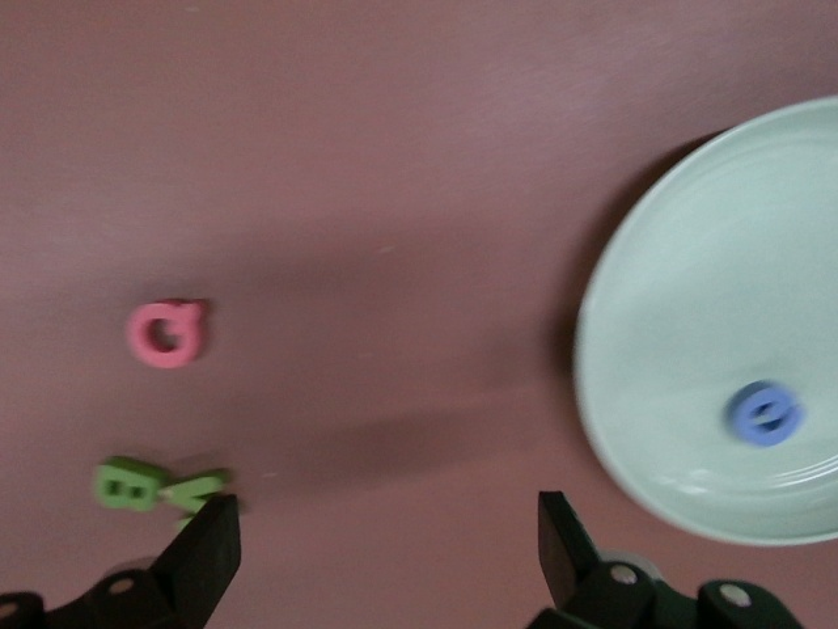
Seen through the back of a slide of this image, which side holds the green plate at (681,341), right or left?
left
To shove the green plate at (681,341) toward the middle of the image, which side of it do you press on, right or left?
right
